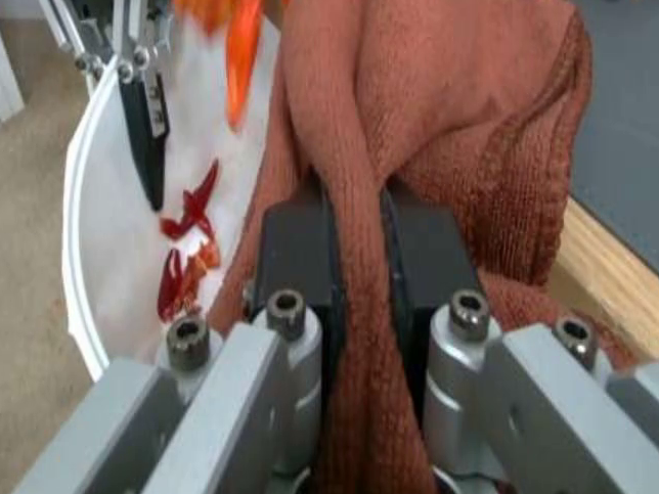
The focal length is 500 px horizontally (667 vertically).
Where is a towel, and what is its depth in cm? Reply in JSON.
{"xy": [434, 66], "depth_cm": 12.9}
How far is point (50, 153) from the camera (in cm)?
109.7
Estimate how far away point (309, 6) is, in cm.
13.6
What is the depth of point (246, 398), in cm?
6.8
